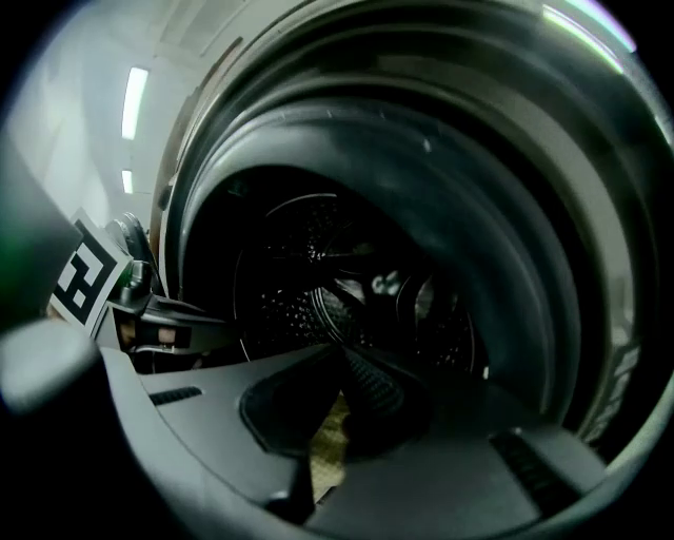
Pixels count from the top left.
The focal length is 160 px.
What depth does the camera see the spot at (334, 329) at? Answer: Around 22.2 inches.
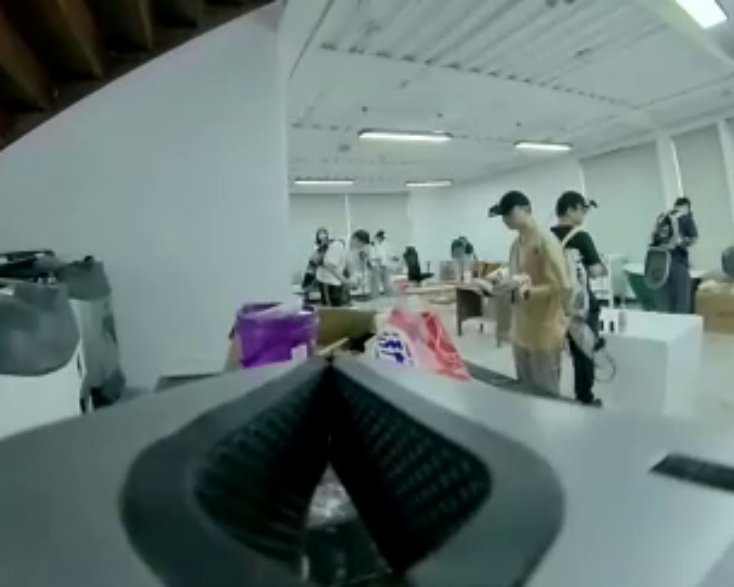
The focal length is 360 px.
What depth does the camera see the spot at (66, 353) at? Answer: Around 20.8 inches.
